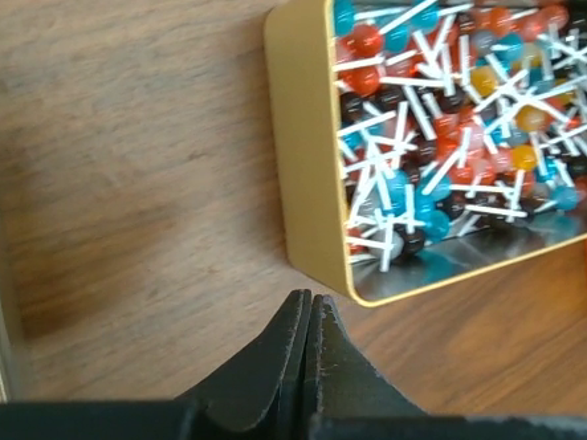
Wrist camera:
The surface at <463, 228> — depth, in inches? Use a full sentence.

The estimated depth of the surface at <463, 228> from the camera is 10.1 in.

whats closer to the camera the surface at <326, 135> or the surface at <256, 328>
Use a full sentence.

Weighing the surface at <326, 135> against the surface at <256, 328> for camera distance, the nearer is the surface at <326, 135>.

Is the surface at <354, 159> nearer the camera than the surface at <542, 412>, or is it the reverse? Use a full sentence.

Comparing how far the surface at <354, 159> and the surface at <542, 412> are from the camera, the nearer is the surface at <354, 159>.

Report the depth value at the surface at <285, 100>. Measure in inches. Use a full sentence.

The estimated depth of the surface at <285, 100> from the camera is 7.8 in.

Work out how far the surface at <445, 231> is from the camera's viewpoint. Measure in inches. Use a full sentence.

The camera is separated from the surface at <445, 231> by 9.6 in.

Let me check the distance from the surface at <445, 231> to the surface at <354, 159>. Measure in inches. Use a full sentence.

The real-world distance between the surface at <445, 231> and the surface at <354, 159> is approximately 2.5 in.

I'd like to know the distance between the surface at <256, 328> and the surface at <326, 135>. Measure in inches. Use a full sentence.

A straight line from the surface at <256, 328> to the surface at <326, 135> would be 3.7 in long.

